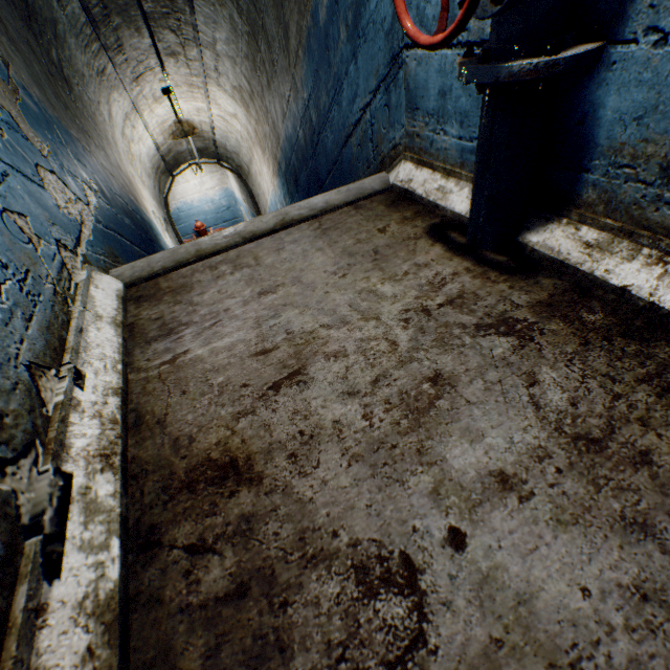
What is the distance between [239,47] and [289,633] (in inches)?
175

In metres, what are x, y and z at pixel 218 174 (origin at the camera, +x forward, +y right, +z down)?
(9.18, -3.20, -4.40)

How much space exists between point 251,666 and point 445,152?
1.88 m

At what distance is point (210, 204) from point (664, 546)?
10658 millimetres

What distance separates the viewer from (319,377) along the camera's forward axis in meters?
1.03

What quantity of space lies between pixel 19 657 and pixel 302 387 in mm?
711

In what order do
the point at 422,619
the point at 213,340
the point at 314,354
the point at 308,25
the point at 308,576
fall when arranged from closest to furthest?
the point at 422,619 < the point at 308,576 < the point at 314,354 < the point at 213,340 < the point at 308,25

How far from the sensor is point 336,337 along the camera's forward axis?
1.14 meters

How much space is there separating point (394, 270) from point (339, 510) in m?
0.93

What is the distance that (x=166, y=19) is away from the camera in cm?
315

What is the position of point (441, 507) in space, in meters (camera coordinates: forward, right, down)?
(0.71, 0.23, 0.37)

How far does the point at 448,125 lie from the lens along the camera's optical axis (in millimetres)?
1499

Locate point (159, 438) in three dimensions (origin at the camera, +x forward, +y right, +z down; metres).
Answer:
(0.96, -0.50, 0.30)

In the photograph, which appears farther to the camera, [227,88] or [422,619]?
[227,88]

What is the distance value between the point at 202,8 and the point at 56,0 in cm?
115

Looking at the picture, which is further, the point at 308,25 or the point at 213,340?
the point at 308,25

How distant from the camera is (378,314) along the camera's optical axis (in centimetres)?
119

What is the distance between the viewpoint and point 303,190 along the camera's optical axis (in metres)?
3.76

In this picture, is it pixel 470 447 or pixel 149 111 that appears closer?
pixel 470 447

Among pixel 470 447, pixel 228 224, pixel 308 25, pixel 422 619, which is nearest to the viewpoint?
pixel 422 619

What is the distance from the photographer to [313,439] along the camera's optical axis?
88cm

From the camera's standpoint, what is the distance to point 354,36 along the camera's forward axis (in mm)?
1830

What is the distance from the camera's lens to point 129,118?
3.98 m
